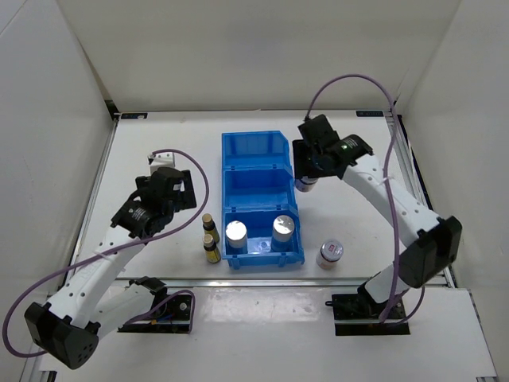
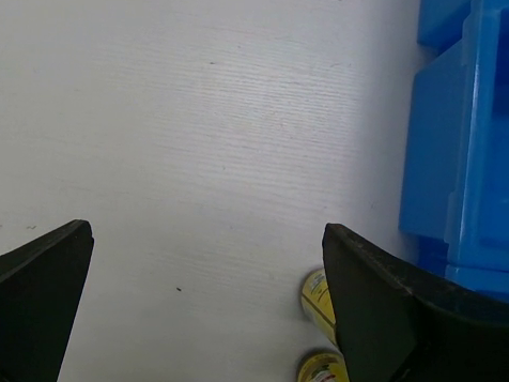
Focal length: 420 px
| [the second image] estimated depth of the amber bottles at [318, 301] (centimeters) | 28.0 |
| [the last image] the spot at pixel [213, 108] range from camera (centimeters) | 33.9 |
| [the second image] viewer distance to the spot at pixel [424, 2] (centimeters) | 34.1 |
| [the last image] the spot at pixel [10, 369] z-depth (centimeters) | 9.2 |
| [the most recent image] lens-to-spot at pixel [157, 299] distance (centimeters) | 33.3 |
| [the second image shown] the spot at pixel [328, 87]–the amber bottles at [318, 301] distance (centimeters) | 17.0 |
